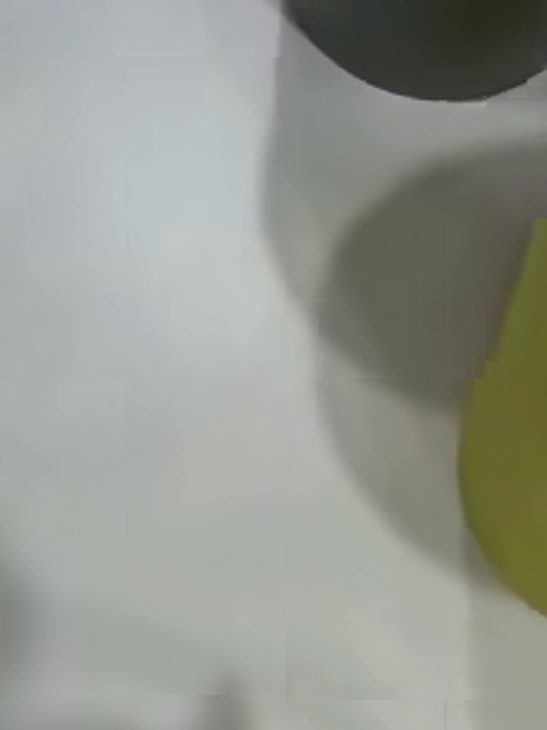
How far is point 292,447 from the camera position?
16.72 inches

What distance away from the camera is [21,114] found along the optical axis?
48.2 centimetres

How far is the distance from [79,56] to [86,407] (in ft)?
0.593

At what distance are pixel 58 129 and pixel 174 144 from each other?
0.054 m

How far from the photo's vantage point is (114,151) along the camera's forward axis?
1.571 feet

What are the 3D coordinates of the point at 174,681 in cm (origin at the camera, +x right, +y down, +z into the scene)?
(-3.9, 12.5, 37.7)

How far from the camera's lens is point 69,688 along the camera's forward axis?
0.371 meters

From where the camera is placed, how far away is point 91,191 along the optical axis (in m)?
0.469

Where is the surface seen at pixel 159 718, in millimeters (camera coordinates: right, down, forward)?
(-45, 138, 370)

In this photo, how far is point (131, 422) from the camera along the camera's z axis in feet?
1.387

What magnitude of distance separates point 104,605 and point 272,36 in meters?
0.291

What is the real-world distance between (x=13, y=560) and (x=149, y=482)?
64mm

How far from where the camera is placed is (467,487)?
409 mm

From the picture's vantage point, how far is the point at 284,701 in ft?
1.242

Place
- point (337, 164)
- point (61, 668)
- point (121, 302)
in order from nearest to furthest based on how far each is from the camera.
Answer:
point (61, 668) → point (121, 302) → point (337, 164)

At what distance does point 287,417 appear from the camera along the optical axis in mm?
430

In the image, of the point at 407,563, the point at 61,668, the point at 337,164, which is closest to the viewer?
the point at 61,668

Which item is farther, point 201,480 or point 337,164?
point 337,164

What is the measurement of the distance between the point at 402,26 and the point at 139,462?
232mm

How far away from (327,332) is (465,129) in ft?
0.418

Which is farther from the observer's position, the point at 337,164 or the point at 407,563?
the point at 337,164

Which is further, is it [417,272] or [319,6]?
[319,6]

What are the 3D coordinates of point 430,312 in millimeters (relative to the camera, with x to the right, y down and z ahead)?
(70, -22, 458)
